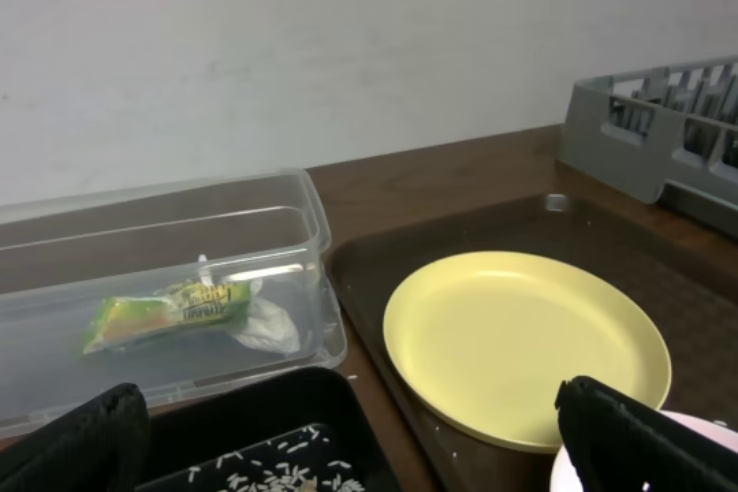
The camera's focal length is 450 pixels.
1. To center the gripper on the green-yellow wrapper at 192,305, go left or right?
left
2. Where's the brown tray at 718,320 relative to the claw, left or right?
right
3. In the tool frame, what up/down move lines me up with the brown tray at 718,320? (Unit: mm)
down: 122 mm
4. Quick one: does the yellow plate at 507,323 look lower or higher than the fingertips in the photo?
higher
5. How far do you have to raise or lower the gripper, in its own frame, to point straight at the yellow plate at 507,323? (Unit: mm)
down: 128 mm
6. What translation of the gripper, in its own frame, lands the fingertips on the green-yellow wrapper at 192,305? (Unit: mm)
left: 115 mm / down: 110 mm / forward: 202 mm
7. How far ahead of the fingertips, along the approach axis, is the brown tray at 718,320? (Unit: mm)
201 mm
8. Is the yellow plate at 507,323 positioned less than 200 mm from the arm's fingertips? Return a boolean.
false
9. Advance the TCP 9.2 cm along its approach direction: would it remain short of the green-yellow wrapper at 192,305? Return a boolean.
true
